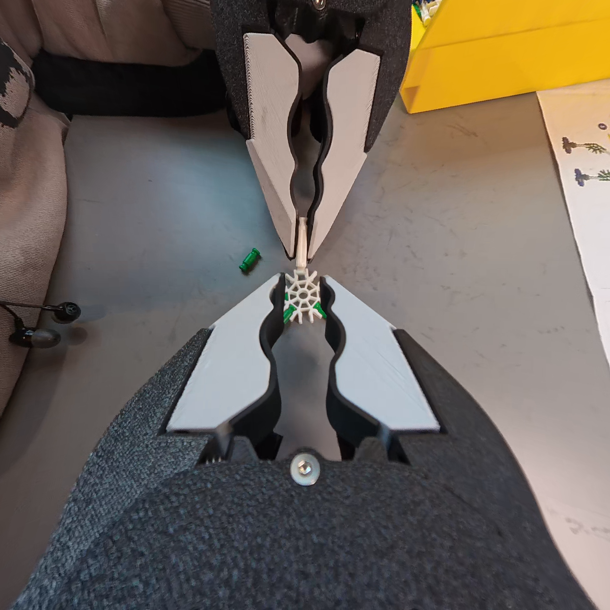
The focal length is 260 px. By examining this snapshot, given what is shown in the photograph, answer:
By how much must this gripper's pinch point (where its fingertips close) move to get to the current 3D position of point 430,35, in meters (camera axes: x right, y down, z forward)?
(0.078, -0.153, 0.006)

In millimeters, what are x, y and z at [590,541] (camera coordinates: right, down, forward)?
(153, 127, 138)

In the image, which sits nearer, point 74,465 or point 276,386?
point 276,386

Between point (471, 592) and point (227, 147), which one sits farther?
point (227, 147)

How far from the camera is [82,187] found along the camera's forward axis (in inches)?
7.96

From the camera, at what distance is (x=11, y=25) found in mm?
183

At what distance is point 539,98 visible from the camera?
0.221m

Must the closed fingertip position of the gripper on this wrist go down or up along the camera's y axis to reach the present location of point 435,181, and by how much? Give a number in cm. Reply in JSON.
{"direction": "up", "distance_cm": 8.2}

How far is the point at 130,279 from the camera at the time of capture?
0.181 m

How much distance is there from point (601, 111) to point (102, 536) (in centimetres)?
38.9

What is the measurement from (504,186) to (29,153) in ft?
1.152

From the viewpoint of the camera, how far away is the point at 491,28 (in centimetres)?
16.2

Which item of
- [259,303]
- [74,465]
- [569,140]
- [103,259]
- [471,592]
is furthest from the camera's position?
[569,140]

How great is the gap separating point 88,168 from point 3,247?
99 millimetres

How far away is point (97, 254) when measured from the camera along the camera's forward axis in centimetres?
18.6

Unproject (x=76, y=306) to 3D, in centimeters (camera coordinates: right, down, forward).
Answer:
(-14.7, 0.1, 16.5)

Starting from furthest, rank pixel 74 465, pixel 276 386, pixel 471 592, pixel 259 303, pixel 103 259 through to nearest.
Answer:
pixel 103 259 > pixel 74 465 > pixel 259 303 > pixel 276 386 > pixel 471 592

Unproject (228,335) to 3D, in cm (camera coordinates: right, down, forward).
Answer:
(-2.8, 1.1, 9.3)

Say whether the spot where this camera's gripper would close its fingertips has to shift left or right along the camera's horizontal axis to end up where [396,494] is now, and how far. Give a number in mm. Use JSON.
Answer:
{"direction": "right", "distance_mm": 17}

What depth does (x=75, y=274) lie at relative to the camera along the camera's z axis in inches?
7.19

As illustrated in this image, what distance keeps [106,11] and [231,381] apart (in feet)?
0.844

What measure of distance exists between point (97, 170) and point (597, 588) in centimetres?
41.4

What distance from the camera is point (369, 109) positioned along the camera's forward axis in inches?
5.02

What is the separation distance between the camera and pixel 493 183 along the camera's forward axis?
0.199 m

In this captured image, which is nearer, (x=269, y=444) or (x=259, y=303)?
(x=259, y=303)

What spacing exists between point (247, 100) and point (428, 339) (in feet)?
0.550

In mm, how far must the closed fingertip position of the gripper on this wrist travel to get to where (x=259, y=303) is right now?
50
